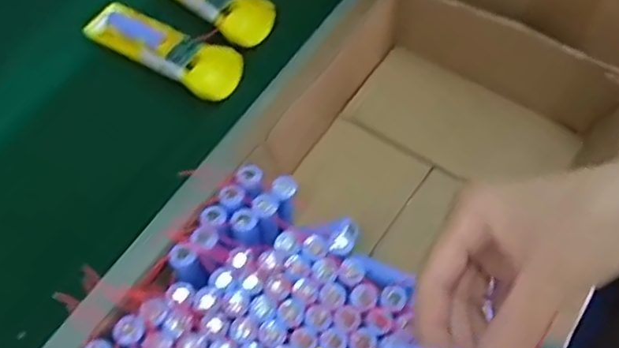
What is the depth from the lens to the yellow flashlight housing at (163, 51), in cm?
57.8
